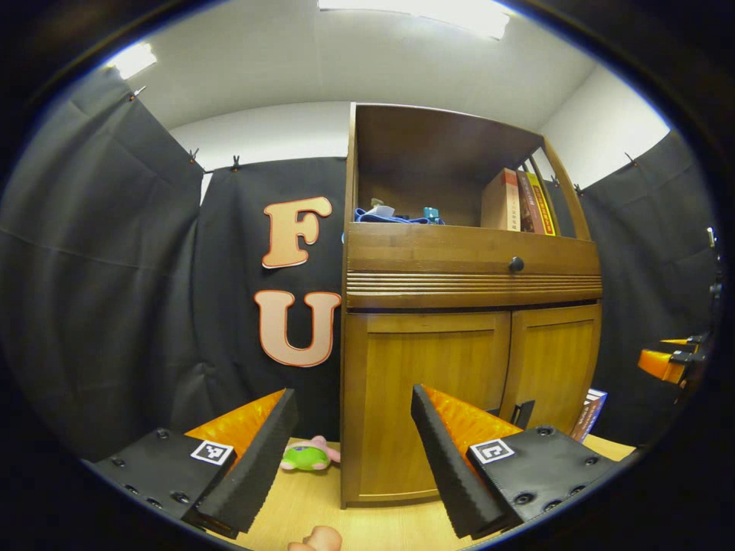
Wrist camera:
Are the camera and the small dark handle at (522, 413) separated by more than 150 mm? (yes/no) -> Yes.
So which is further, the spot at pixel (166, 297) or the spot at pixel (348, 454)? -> The farther one is the spot at pixel (166, 297).
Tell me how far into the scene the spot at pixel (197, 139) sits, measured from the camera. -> The spot at pixel (197, 139) sits about 1408 mm away.
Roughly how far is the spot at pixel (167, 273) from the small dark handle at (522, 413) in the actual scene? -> About 1106 mm, straight-line.
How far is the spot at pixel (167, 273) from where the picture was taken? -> It's about 667 mm away.
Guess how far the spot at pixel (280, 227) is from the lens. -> 872 mm from the camera.
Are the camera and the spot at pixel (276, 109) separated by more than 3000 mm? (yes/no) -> No.
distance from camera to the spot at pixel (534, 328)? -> 348 mm from the camera.
